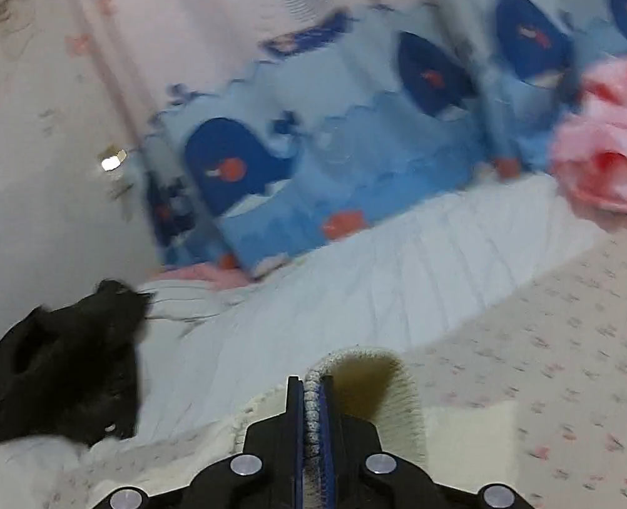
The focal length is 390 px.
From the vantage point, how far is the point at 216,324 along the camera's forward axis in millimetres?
776

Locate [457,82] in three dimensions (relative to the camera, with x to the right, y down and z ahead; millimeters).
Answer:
(351, -429, 841)

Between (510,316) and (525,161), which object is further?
(525,161)

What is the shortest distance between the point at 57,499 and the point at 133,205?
0.921 m

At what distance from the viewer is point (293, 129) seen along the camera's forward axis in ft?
2.836

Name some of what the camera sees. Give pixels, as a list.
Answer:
- jacket [387, 401]

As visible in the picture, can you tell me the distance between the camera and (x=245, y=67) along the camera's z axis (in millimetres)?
829

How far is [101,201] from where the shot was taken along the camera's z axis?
3.820 feet

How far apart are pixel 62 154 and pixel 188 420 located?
108.5 centimetres

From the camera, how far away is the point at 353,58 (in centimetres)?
80.2

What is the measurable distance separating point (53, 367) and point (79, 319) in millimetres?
110

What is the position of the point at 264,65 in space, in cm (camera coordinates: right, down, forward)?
(-11.0, -44.2, 82.4)

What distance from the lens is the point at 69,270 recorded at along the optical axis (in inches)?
46.75

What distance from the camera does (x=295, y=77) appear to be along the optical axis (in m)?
0.827

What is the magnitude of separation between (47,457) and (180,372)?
323 millimetres

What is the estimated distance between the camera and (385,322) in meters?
0.551

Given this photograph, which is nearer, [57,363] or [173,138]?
[57,363]

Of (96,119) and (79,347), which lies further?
(96,119)
